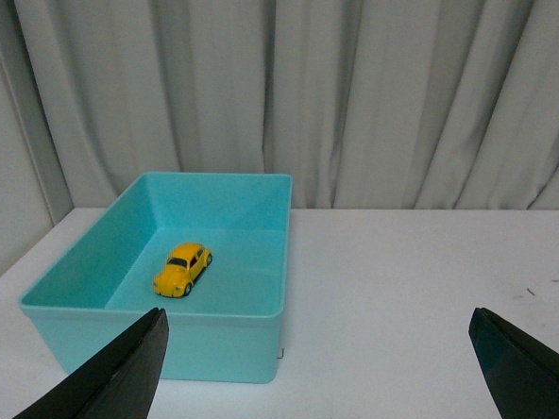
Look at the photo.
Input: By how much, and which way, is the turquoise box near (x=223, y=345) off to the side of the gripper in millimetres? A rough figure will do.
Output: It's 59 millimetres left.
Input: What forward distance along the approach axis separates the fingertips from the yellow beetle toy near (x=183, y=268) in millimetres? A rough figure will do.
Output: Looks like 312 millimetres.
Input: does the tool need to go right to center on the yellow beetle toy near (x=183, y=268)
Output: No
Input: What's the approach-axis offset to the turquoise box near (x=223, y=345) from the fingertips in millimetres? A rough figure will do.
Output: Something like 165 millimetres.
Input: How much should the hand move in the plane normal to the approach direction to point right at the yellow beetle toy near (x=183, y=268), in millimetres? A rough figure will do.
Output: Move the gripper 129 millimetres left and 209 millimetres down.
